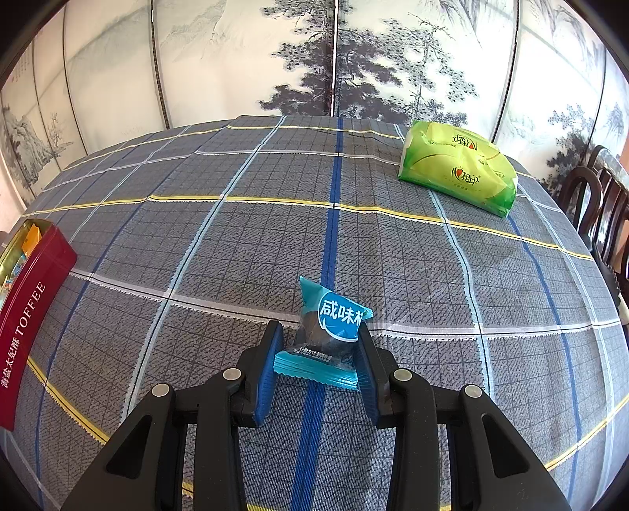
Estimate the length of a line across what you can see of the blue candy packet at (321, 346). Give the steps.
True size ≈ 4.1 cm
Edge pixels: (314, 380), (334, 292)
Size in pixels = sqrt((334 - 314)^2 + (380 - 292)^2) = 90 px
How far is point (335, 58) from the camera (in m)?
0.386
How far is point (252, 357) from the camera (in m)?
0.084
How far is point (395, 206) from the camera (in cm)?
20.6
